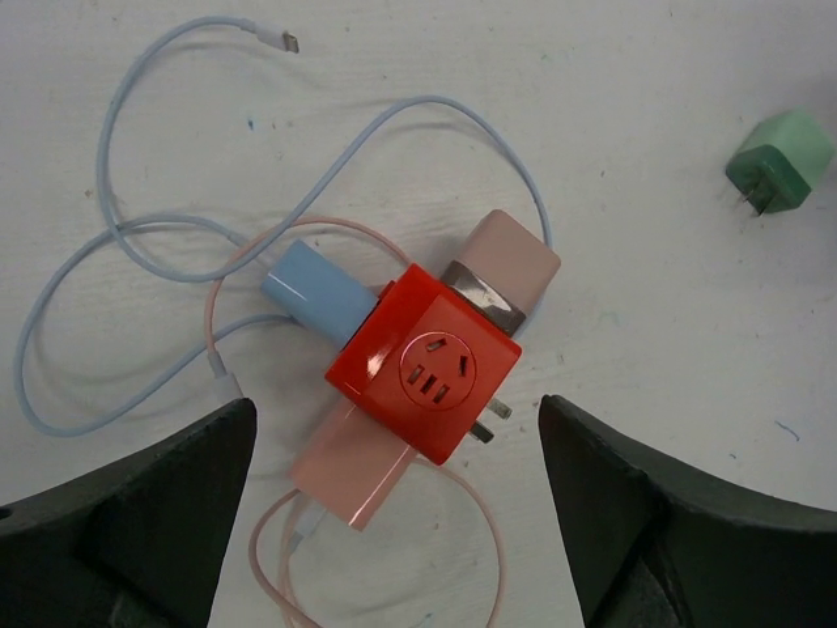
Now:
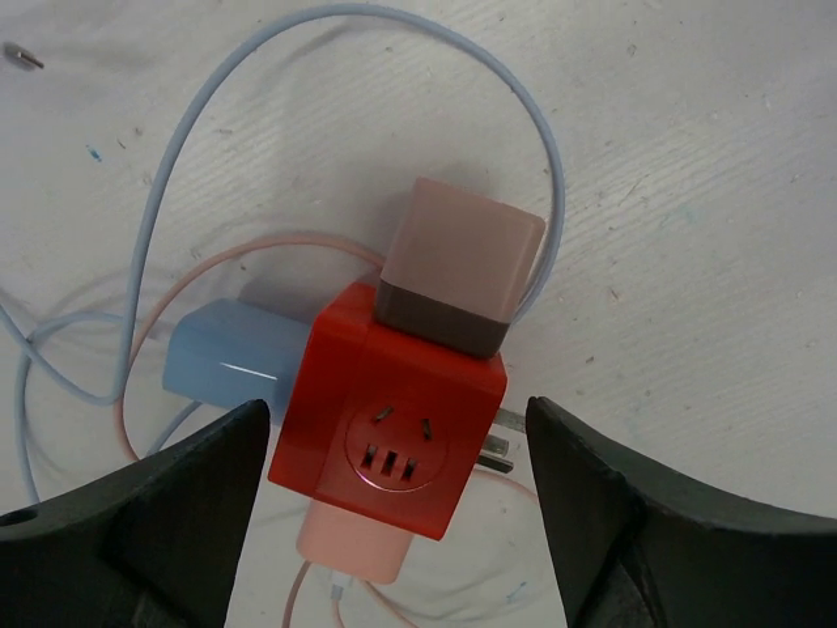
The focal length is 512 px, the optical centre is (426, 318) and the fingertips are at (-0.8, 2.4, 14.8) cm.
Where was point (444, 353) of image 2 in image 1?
[483, 321]
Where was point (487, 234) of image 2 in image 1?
[529, 255]
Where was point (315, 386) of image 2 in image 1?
[395, 311]
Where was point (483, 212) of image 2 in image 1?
[530, 242]
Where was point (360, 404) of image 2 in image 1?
[423, 333]
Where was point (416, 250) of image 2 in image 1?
[483, 249]
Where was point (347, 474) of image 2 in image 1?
[394, 383]
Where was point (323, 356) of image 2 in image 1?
[407, 292]
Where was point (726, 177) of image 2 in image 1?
[641, 303]
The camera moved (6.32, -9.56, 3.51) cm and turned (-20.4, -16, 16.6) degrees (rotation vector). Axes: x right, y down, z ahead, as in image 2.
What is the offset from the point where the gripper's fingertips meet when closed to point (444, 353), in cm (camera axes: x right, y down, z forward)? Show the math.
In image 1: (483, 321)
Lens distortion: small
Corrected for the turn = (483, 321) rotated by (20.4, 16, -16.6) degrees = (615, 82)
Parallax in y = 82 - 353 = -271 px
Pixels from centre = 82 - 318 = -236 px
Depth = (focal length * move down - pixels from centre * move ahead) / parallax = (512 * (-9.56) - (-236) * 3.51) / (-271) = (-4894.72 - (-828.36)) / (-271) = -4066.36 / (-271) = 15.0 cm
Right of the camera = (x - centre x) * depth / focal length = (444 - 426) * 15.0 / 512 = 0.5 cm
Down from the camera = (y - centre y) * depth / focal length = (353 - 318) * 15.0 / 512 = 1.0 cm
Offset = (right, down, depth) - fingertips = (0.5, 1.0, 15.0) - (-0.8, 2.4, 14.8) = (1.3, -1.4, 0.2) cm
Would the fingertips close on that exact spot? maybe
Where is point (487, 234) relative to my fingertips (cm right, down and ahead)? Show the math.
In image 1: (529, 255)
Lens distortion: small
Corrected for the turn = (529, 255) rotated by (20.4, 16, -16.6) degrees = (657, -24)
Parallax in y = -24 - 234 = -258 px
Pixels from centre = -24 - 318 = -342 px
Depth = (focal length * move down - pixels from centre * move ahead) / parallax = (512 * (-9.56) - (-342) * 3.51) / (-258) = (-4894.72 - (-1200.42)) / (-258) = -3694.3 / (-258) = 14.3 cm
Right of the camera = (x - centre x) * depth / focal length = (487 - 426) * 14.3 / 512 = 1.7 cm
Down from the camera = (y - centre y) * depth / focal length = (234 - 318) * 14.3 / 512 = -2.3 cm
Offset = (right, down, depth) - fingertips = (1.7, -2.3, 14.3) - (-0.8, 2.4, 14.8) = (2.5, -4.7, -0.5) cm
Would the fingertips close on that exact spot? no
